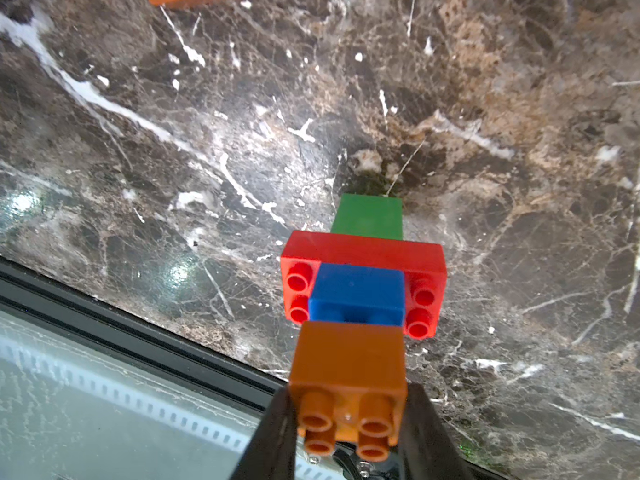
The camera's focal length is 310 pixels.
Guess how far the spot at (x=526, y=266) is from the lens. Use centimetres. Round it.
16 cm
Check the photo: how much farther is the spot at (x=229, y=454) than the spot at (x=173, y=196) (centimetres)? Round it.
15 cm
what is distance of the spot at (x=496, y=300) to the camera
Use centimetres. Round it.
18 cm
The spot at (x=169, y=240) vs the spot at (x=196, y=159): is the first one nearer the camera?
nope
